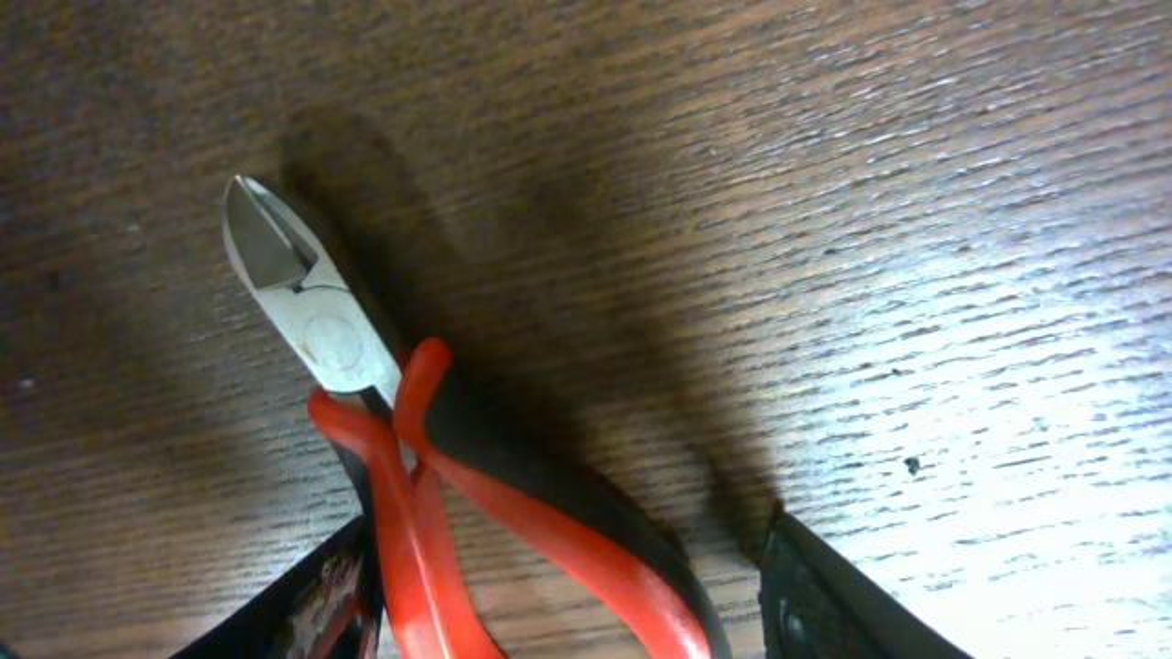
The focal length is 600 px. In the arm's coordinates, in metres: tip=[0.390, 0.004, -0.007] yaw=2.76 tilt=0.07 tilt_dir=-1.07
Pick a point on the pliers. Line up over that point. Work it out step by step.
Pliers: at (445, 438)
Spot straight below the gripper: (579, 545)
Error right in the picture: about -0.018 m
Error up in the picture: about 0.023 m
Picture right, in the arm's axes = (cos(yaw), sin(yaw)) = (cos(2.76), sin(2.76)) = (-0.928, 0.372)
Picture up, in the arm's axes = (-sin(yaw), cos(yaw)) = (-0.372, -0.928)
Move = error right * picture right + error up * picture up = -0.018 * (-0.928, 0.372) + 0.023 * (-0.372, -0.928) = (0.008, -0.028) m
Goal = tip + move = (0.390, 0.004) + (0.008, -0.028) = (0.398, -0.024) m
Distance to move = sqrt(0.008^2 + (-0.028)^2) = 0.029 m
Lined up to begin with (within 0.02 m)? 0.029 >= 0.02, so no
